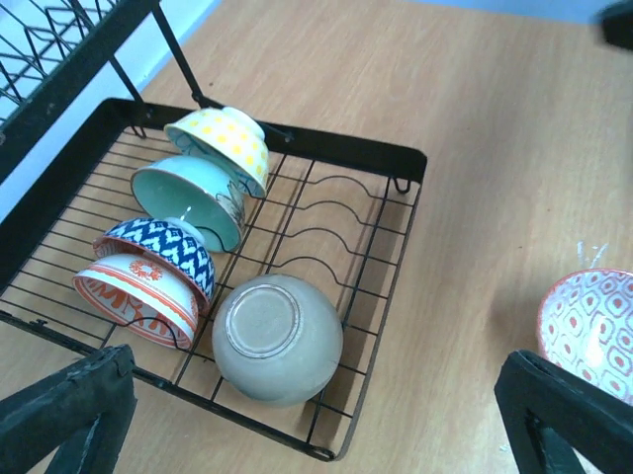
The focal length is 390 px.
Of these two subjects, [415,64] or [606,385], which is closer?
[606,385]

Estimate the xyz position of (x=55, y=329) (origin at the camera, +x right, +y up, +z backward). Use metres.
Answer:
(-0.276, -0.102, -0.410)

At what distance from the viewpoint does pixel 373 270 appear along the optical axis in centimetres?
39.5

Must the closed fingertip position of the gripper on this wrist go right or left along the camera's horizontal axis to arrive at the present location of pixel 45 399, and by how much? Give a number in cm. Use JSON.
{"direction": "left", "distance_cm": 4.6}

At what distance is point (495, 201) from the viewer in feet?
1.37

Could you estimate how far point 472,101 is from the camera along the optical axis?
492mm

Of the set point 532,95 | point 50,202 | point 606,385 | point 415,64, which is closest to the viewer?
point 606,385

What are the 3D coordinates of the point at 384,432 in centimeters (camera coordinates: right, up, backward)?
(6.0, -16.8, -32.5)

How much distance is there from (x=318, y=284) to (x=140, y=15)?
10.62 inches

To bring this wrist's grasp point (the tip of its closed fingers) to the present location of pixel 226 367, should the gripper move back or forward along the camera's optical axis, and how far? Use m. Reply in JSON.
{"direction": "forward", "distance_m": 0.203}

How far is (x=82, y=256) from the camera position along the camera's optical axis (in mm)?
446

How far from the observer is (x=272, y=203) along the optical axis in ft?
1.45

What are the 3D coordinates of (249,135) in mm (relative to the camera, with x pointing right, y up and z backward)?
(-62, 95, -374)

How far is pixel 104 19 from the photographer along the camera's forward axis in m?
0.23

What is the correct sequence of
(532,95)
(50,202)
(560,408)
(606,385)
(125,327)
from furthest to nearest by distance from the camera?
(532,95)
(50,202)
(125,327)
(606,385)
(560,408)

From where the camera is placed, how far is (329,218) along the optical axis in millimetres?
428

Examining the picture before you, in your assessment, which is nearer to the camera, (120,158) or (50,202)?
(50,202)

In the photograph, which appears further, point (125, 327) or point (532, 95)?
point (532, 95)

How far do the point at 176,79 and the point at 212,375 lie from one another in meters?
0.45

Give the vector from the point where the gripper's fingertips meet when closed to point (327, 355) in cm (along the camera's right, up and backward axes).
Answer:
(1.1, -6.3, -21.2)

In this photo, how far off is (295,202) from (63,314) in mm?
279

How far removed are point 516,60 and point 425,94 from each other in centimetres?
13.5

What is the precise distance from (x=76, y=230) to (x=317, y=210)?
29.6cm

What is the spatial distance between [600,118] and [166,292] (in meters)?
0.51

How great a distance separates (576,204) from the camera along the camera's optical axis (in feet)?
1.32

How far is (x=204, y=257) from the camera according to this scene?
1.104 ft

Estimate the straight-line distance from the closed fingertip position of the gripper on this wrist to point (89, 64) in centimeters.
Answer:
23.3
